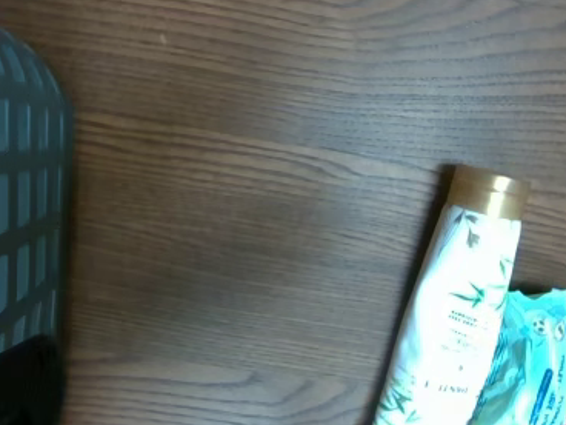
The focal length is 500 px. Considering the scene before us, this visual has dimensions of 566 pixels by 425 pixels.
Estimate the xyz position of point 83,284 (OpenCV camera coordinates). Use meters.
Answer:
(-0.136, 0.049, 0.356)

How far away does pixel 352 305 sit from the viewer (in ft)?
1.160

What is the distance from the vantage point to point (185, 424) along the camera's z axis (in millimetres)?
368

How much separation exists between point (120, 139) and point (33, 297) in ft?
0.380

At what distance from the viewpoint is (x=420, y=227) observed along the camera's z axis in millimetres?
345

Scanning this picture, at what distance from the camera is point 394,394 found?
0.342 meters

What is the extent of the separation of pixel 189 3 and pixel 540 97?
248mm

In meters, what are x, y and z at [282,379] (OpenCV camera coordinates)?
(0.000, 0.118, 0.362)

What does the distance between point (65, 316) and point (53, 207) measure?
91mm

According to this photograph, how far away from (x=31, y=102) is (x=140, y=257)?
5.09 inches

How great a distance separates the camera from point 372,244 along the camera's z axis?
0.347m

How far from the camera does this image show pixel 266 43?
0.332 m

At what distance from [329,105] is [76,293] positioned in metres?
0.217

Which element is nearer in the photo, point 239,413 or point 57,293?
point 57,293

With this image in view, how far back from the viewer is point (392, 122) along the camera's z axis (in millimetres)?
336

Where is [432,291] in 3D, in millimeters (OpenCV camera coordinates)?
(98, 52, 322)

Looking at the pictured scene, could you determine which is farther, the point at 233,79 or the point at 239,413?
the point at 239,413

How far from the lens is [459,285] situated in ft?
1.028

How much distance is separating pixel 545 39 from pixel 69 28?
0.321 meters

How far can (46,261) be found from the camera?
11.85 inches
